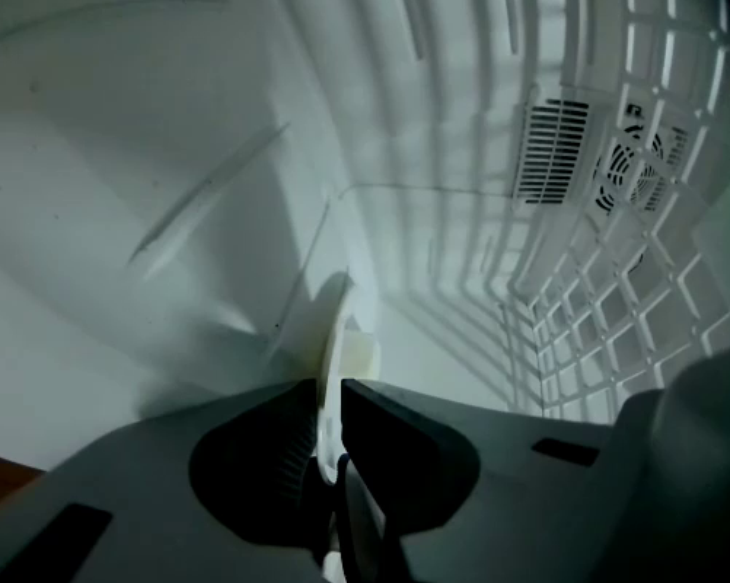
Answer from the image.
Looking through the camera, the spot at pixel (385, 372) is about 24.6 centimetres away.
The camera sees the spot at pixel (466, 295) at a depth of 27.7 centimetres.
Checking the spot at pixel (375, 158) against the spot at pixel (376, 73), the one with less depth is the spot at pixel (376, 73).
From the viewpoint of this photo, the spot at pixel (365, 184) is 17.4 centimetres away.
